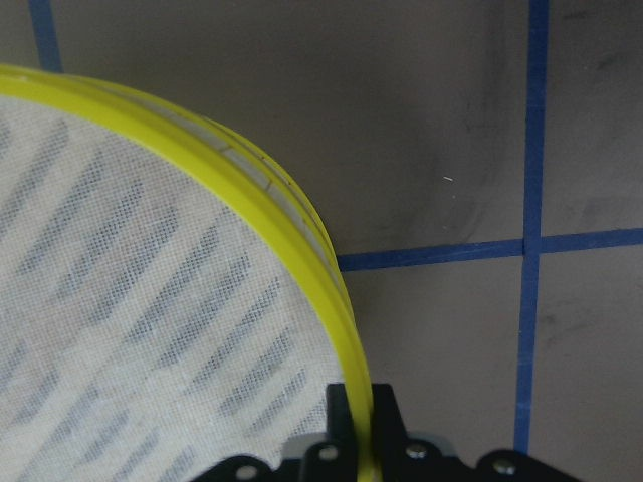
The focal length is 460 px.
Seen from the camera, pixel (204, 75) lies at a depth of 22.9cm.
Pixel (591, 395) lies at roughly 29.2cm from the camera.
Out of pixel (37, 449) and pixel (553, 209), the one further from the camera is pixel (553, 209).
